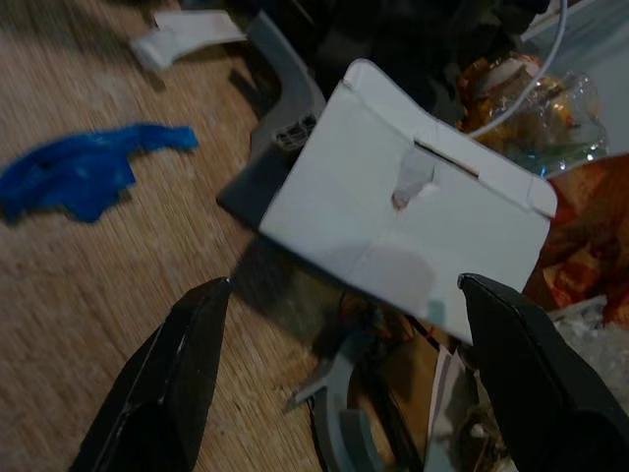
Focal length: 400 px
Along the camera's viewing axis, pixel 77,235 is 5.6 inches out.
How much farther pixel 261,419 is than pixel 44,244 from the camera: 0.9 inches.
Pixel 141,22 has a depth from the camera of 8.3 inches.
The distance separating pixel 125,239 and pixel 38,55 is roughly 3.4 inches.
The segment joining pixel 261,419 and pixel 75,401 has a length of 2.6 inches.
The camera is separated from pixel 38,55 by 6.5 inches.
